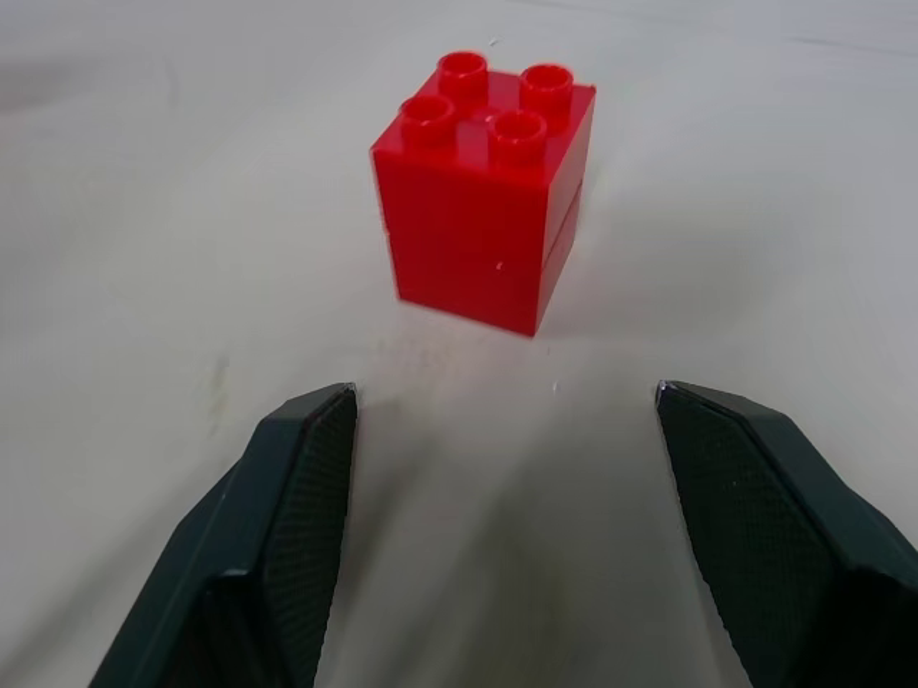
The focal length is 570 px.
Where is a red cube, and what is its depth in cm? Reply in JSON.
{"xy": [486, 208], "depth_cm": 9.5}
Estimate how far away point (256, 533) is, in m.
0.061
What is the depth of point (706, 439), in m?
0.085
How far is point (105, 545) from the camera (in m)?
0.093
